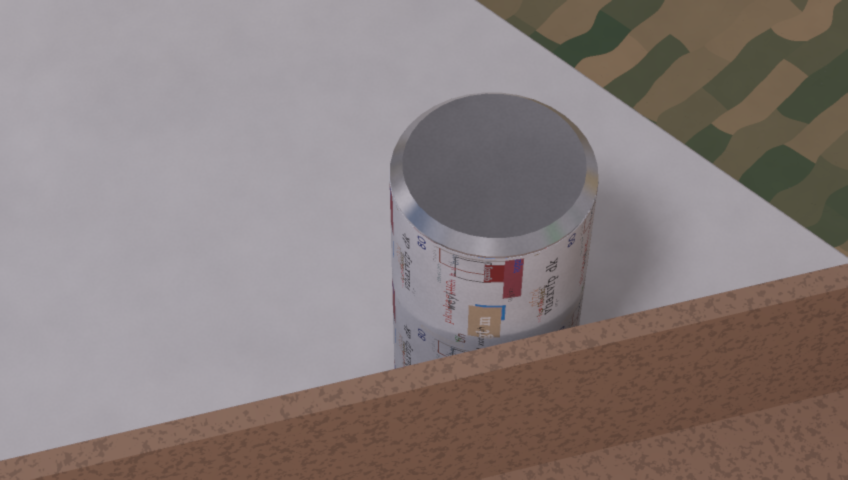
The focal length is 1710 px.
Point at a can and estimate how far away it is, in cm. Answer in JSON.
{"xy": [488, 225], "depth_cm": 52.4}
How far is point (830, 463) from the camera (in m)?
0.61
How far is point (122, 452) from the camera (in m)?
0.53
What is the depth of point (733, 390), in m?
0.60
